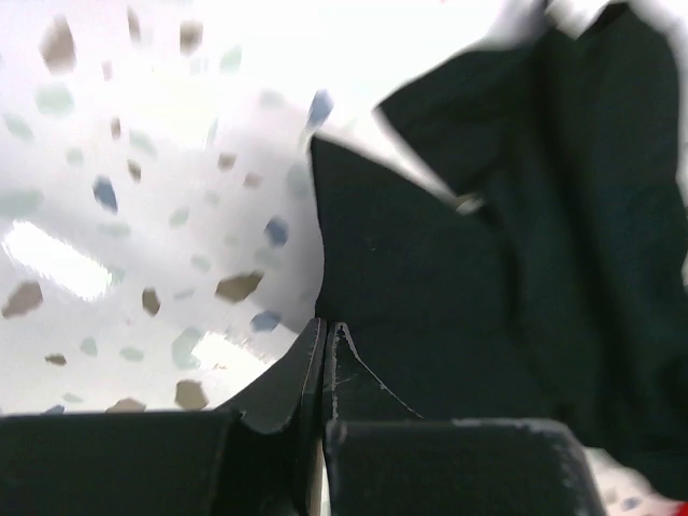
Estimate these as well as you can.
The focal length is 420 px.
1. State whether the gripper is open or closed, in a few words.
It looks closed.
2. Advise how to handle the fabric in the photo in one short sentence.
Pinch a loose edge or fold gently and lift it slowly so it doesn't snag.
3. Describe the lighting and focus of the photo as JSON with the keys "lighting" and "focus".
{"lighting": "bright, with glare on the surface", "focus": "soft, blurrier toward the right side"}
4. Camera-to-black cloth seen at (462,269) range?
10.3 inches.
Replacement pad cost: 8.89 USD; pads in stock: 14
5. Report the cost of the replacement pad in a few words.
8.89 USD
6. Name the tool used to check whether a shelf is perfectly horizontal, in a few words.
A spirit level
